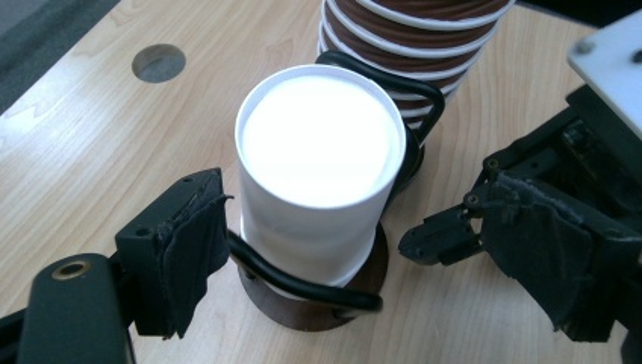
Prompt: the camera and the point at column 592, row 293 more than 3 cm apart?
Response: yep

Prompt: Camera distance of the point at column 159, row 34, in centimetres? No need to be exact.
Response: about 33 cm

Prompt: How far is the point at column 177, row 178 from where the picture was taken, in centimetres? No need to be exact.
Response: about 26 cm

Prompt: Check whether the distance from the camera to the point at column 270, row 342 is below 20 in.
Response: yep

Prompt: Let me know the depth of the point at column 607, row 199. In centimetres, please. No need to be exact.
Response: about 14 cm

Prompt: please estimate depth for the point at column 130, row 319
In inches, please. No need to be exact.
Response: about 3 in

